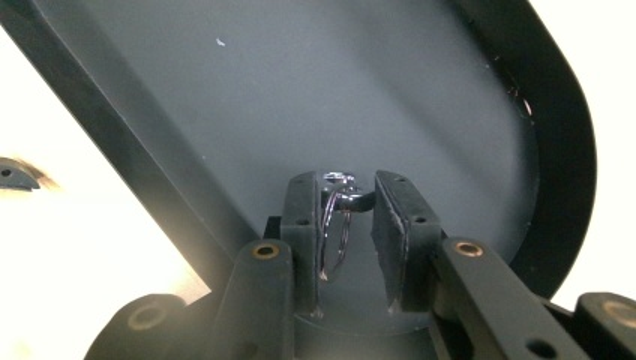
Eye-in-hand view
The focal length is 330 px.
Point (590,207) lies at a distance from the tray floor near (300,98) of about 0.119 metres.
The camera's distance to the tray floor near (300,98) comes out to 0.145 metres.
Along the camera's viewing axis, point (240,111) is 0.145 metres out.
